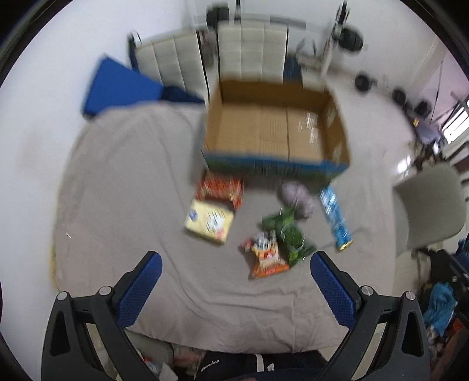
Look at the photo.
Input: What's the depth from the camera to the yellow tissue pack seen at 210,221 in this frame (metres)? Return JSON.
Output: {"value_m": 0.36}
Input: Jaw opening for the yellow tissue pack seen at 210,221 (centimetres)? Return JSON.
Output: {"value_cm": 9}
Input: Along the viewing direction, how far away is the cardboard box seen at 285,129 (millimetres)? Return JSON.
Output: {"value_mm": 452}
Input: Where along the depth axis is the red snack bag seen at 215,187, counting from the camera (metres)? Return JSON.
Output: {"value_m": 0.39}
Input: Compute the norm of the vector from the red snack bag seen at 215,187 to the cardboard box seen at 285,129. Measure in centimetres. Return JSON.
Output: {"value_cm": 25}
